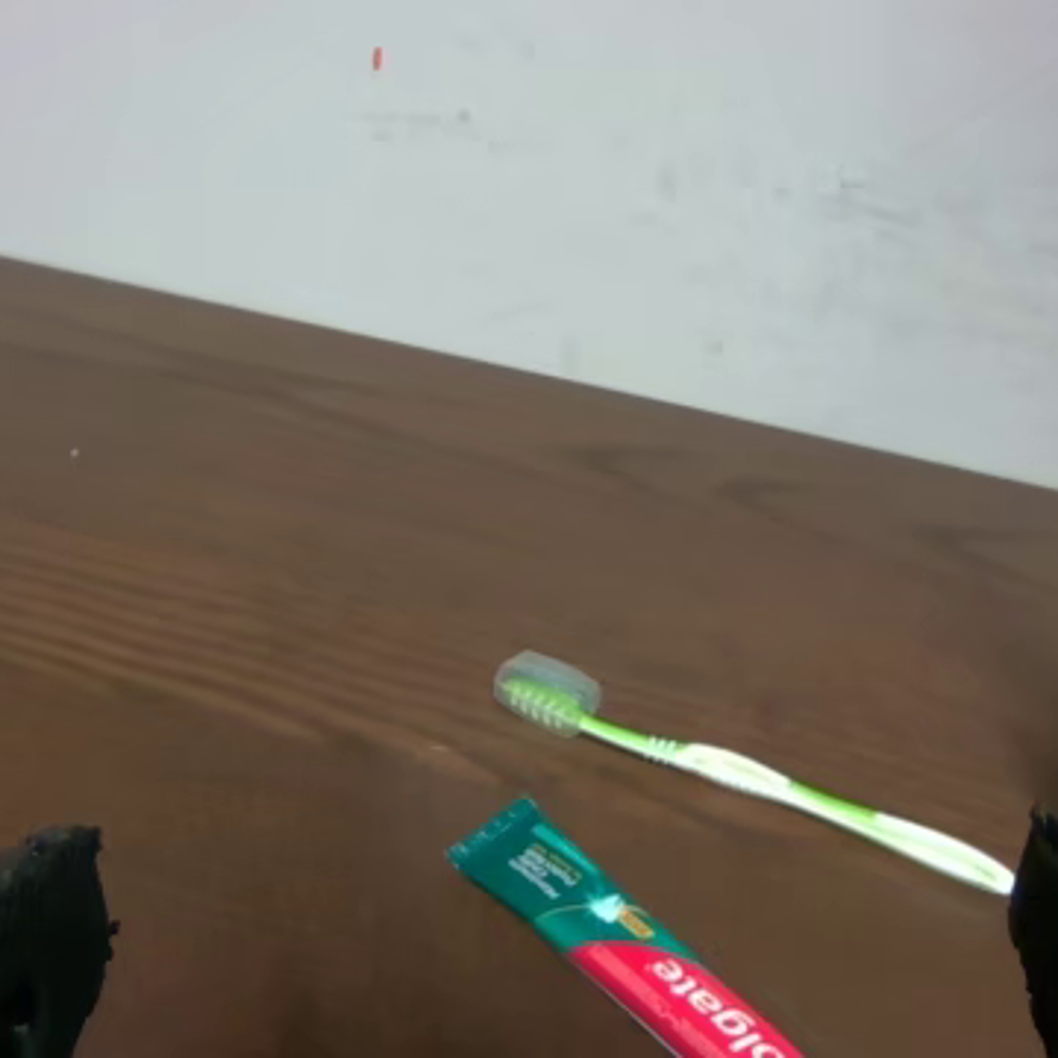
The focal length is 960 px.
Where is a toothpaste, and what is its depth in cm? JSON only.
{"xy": [518, 856], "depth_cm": 29.1}
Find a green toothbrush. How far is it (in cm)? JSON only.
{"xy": [545, 689], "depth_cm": 35.5}
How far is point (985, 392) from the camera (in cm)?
59.0
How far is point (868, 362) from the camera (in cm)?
59.2
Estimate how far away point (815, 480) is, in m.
0.56
